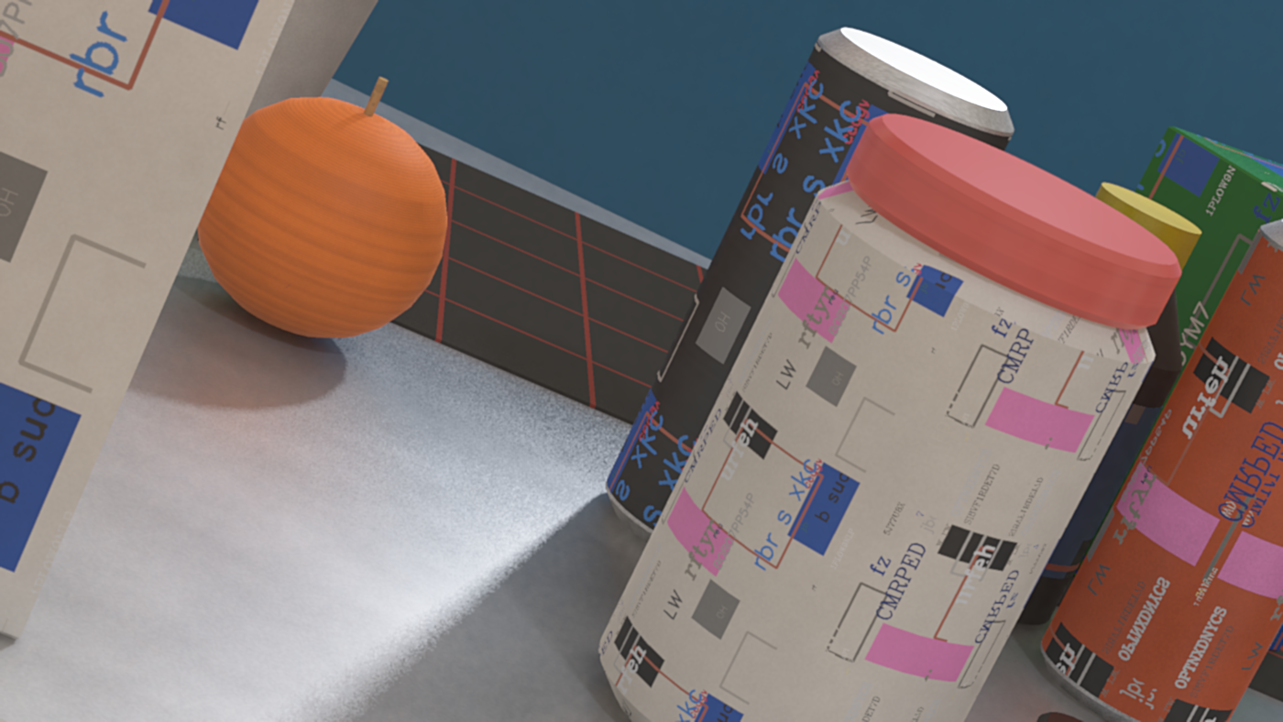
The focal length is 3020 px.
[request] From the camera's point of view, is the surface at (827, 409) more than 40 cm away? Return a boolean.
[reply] True
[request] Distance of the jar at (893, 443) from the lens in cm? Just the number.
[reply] 59.9
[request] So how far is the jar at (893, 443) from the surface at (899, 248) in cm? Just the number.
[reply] 3.9
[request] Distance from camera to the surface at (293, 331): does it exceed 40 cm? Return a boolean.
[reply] True
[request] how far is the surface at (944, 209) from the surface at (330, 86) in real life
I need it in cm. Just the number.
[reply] 51.2
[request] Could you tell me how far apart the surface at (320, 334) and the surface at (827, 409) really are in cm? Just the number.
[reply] 20.8
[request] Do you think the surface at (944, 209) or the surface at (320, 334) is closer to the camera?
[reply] surface at (944, 209)
